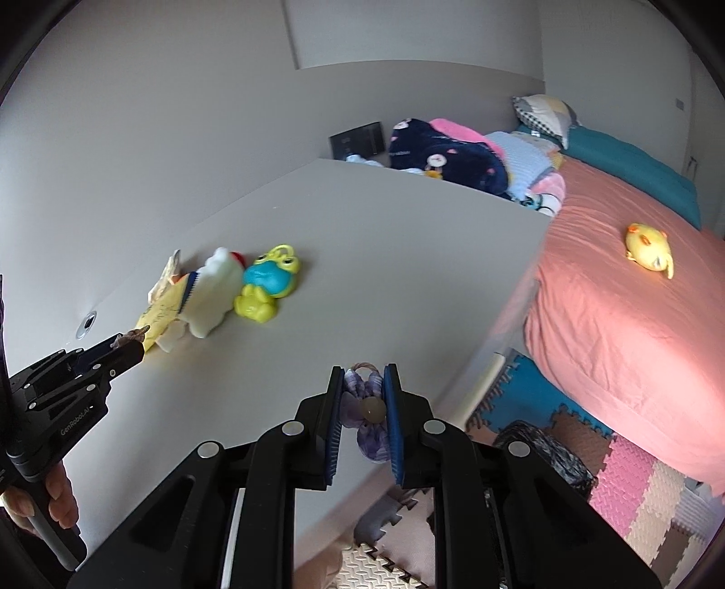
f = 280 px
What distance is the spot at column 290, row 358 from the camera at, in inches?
It's 8.3in away.
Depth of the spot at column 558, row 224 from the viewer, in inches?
27.9in.
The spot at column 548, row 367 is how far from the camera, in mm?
About 738mm.
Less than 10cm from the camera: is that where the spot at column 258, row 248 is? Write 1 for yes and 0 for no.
0
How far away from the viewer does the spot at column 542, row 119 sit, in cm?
Roughly 109.4cm from the viewpoint.
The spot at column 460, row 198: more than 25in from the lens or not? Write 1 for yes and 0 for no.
0
